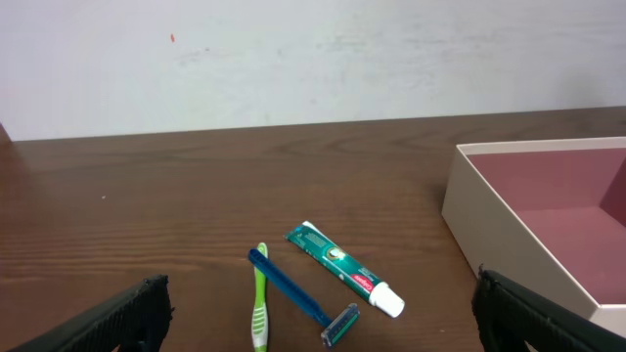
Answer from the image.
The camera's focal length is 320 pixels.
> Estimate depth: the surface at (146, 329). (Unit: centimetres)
8 centimetres.
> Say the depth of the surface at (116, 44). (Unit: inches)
21 inches.
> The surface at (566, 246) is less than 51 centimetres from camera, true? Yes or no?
Yes.
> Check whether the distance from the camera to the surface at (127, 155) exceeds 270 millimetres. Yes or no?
Yes.
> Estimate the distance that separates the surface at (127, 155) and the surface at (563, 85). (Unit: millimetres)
809 millimetres.
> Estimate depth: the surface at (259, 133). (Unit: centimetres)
59 centimetres.
